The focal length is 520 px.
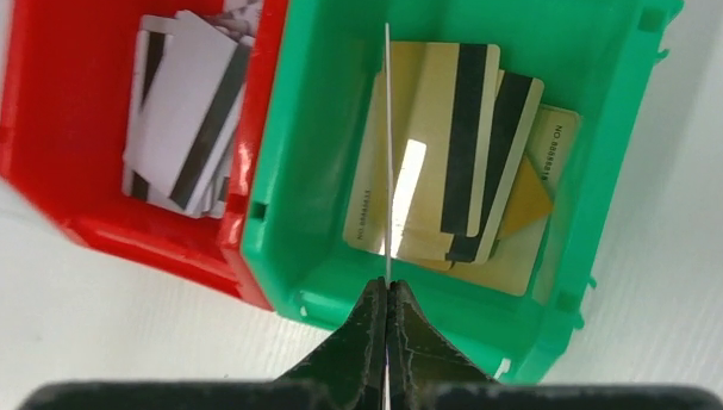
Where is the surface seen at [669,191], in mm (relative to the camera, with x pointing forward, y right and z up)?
(218, 136, 6)

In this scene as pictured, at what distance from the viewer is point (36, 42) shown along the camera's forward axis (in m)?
0.225

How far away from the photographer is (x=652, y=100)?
8.60 inches

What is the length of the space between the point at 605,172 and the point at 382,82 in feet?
0.392

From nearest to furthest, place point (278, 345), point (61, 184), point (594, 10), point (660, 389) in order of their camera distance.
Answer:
point (660, 389) → point (594, 10) → point (61, 184) → point (278, 345)

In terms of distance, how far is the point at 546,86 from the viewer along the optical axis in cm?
22.9

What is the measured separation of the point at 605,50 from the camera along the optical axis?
194 mm

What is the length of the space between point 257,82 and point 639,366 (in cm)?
20.6

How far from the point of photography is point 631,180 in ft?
0.730

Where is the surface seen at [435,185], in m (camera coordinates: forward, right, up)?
(0.238, 0.035, 0.009)

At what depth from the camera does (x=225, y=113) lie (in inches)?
9.87

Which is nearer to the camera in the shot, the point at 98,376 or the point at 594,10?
the point at 594,10

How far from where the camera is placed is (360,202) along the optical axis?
10.01 inches

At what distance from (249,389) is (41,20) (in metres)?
0.244

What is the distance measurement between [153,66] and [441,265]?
17.3 cm

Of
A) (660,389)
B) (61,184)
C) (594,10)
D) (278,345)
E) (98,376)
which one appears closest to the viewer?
(660,389)

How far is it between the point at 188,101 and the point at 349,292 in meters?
0.123

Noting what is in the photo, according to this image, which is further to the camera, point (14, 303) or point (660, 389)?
point (14, 303)

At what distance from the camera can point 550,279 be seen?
176 millimetres

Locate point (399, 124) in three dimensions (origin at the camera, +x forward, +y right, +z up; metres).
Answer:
(0.241, 0.018, 0.037)

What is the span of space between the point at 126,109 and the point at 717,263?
0.292 m

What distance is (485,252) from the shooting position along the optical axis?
234mm

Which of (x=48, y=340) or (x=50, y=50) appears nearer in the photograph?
(x=50, y=50)
